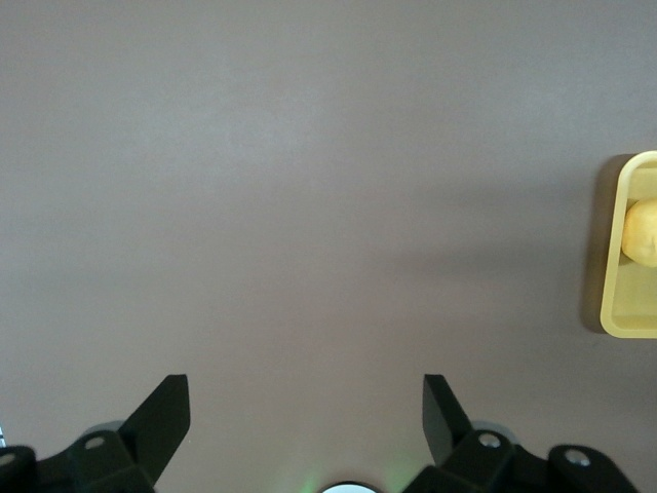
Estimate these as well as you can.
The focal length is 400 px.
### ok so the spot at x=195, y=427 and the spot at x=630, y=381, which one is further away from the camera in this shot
spot at x=195, y=427

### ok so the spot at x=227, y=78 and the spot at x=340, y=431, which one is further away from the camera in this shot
spot at x=340, y=431

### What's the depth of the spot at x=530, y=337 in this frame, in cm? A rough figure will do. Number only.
60

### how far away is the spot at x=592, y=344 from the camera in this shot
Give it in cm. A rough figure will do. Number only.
60

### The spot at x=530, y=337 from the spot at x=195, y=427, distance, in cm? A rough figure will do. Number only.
58

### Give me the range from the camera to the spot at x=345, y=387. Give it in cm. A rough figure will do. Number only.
65

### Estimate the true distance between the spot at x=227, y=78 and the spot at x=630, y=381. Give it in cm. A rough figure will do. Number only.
75

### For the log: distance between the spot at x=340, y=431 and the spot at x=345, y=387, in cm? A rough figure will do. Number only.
8

